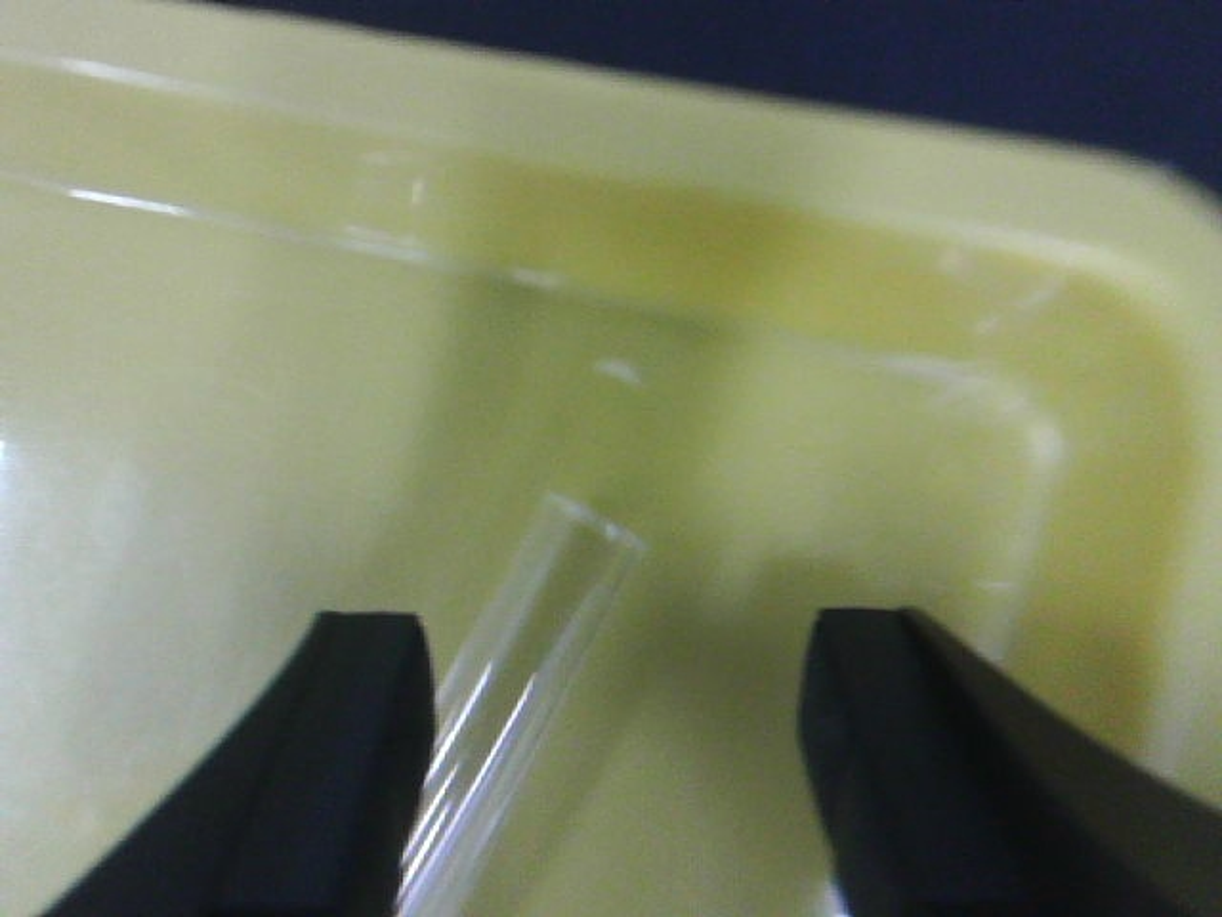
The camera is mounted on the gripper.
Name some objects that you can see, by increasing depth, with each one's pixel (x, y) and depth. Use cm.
clear plastic tube: [503, 688]; 16.1 cm
yellow plastic tray: [298, 319]; 17.5 cm

